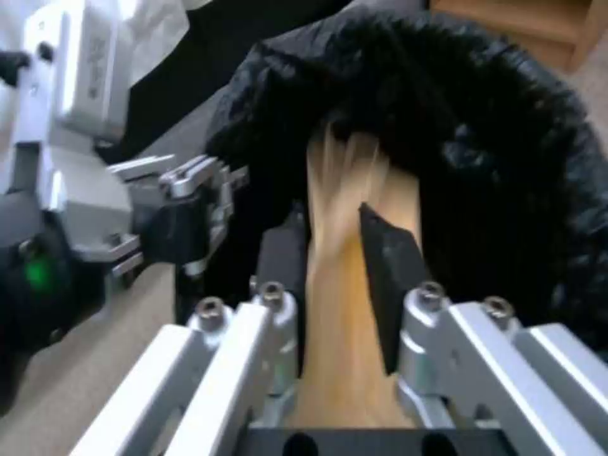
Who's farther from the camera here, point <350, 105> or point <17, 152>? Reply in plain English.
Point <350, 105>, by depth.
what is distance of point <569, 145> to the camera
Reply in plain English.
The camera is 16.8 cm from point <569, 145>.
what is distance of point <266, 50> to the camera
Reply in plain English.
Around 22.9 cm.
